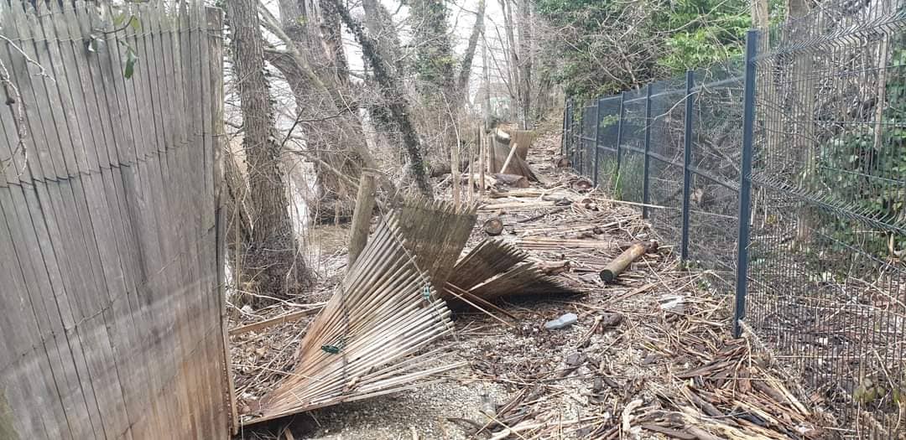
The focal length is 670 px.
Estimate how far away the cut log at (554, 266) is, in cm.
632.0
